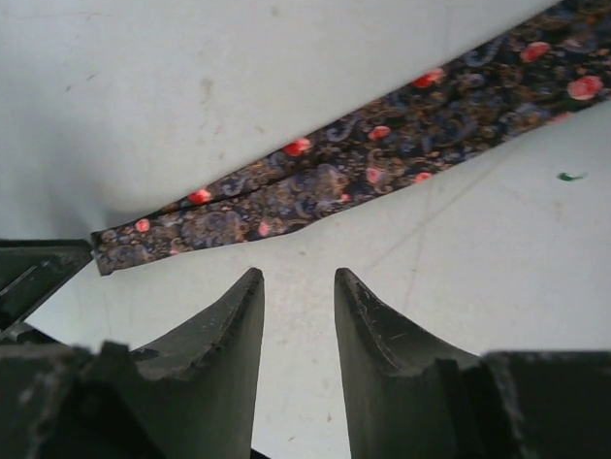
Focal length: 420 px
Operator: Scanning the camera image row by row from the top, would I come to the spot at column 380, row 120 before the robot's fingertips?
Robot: yes
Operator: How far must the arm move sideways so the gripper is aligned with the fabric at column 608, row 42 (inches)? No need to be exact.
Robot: right by 6 in
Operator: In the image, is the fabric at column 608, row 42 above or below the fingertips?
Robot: above
